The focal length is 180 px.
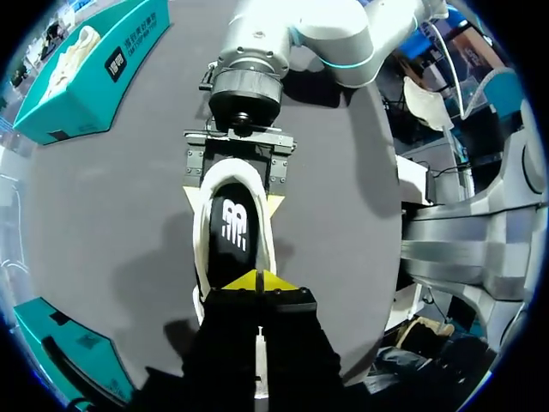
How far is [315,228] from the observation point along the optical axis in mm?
281

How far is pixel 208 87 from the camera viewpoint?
185mm

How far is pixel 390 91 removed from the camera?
4.762 ft

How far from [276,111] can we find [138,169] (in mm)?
223

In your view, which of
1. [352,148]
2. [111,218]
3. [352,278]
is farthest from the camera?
[352,148]

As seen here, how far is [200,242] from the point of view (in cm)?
16.5

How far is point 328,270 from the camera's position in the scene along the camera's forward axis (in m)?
0.279

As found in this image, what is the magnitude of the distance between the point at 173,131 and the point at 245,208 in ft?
0.573

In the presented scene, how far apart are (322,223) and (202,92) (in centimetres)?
30.7

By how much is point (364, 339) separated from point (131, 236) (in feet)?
1.660

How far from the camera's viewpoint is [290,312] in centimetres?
6.6

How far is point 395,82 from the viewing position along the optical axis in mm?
1536

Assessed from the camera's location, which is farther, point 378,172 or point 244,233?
point 378,172

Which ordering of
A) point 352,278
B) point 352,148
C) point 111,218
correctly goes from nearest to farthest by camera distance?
1. point 111,218
2. point 352,278
3. point 352,148

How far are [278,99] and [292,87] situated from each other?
219 mm

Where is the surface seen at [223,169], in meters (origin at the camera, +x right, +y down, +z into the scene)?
(-0.036, -0.028, 0.139)

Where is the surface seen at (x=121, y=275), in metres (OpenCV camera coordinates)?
(-0.233, 0.112, 0.201)

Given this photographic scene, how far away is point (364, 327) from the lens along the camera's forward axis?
28.9 centimetres

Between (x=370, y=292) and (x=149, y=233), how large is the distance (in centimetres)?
41.1

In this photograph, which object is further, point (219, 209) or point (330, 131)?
point (330, 131)

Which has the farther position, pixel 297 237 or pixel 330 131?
pixel 330 131

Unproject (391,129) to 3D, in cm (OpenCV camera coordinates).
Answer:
(121.5, -75.1, 137.3)

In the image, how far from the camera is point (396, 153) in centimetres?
136.1
